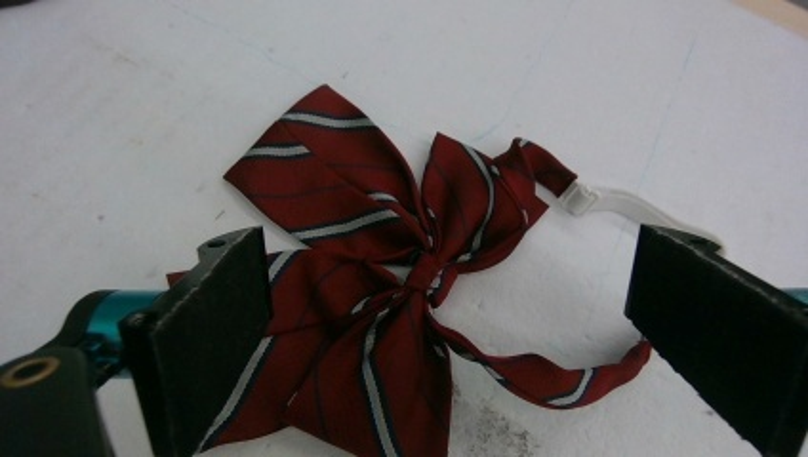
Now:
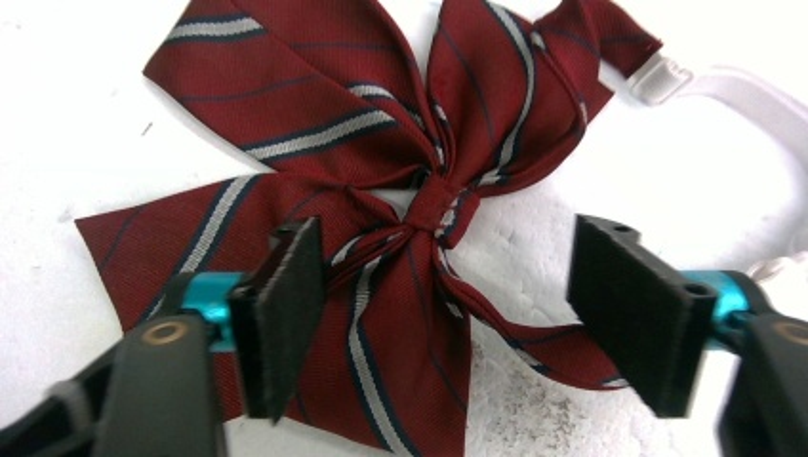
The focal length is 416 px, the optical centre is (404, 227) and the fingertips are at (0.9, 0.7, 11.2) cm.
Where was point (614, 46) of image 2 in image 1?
[547, 176]
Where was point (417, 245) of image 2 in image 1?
[413, 301]
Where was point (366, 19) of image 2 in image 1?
[381, 151]
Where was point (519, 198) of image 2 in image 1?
[485, 276]
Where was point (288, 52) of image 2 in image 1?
[327, 169]
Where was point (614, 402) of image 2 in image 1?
[562, 435]
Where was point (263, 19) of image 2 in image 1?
[311, 147]
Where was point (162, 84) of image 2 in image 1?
[238, 185]
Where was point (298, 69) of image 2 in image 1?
[332, 180]
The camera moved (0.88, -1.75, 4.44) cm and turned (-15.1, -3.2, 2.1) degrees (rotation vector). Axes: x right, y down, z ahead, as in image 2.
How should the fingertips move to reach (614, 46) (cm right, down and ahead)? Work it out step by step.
Same point in image 1: (547, 176)
Lens distortion: small
Corrected for the turn = (547, 176) rotated by (15.1, 3.2, -2.1) degrees = (581, 49)
Disparity in x = 581 - 614 = -33 px
Pixels from centre = 581 - 404 = 177 px
Depth = (focal length * move right - pixels from centre * move ahead) / disparity = (416 * 0.88 - 177 * 4.44) / (-33) = (366.08 - 785.88) / (-33) = -419.8 / (-33) = 12.7 cm
Right of the camera = (x - centre x) * depth / focal length = (614 - 404) * 12.7 / 416 = 6.4 cm
Down from the camera = (y - centre y) * depth / focal length = (46 - 227) * 12.7 / 416 = -5.5 cm
Offset = (right, down, depth) - fingertips = (6.4, -5.5, 12.7) - (0.9, 0.7, 11.2) = (5.5, -6.2, 1.5) cm
Between the fingers? no
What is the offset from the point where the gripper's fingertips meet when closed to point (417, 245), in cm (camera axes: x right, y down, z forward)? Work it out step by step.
Same point in image 1: (413, 301)
Lens distortion: small
Corrected for the turn = (413, 301) rotated by (15.1, 3.2, -2.1) degrees = (437, 190)
Disparity in y = 190 - 245 = -55 px
Pixels from centre = 190 - 227 = -37 px
Depth = (focal length * move down - pixels from centre * move ahead) / disparity = (416 * (-1.75) - (-37) * 4.44) / (-55) = (-728 - (-164.28)) / (-55) = -563.72 / (-55) = 10.2 cm
Right of the camera = (x - centre x) * depth / focal length = (417 - 404) * 10.2 / 416 = 0.3 cm
Down from the camera = (y - centre y) * depth / focal length = (245 - 227) * 10.2 / 416 = 0.4 cm
Offset = (right, down, depth) - fingertips = (0.3, 0.4, 10.2) - (0.9, 0.7, 11.2) = (-0.6, -0.3, -1.0) cm
Between the fingers? yes
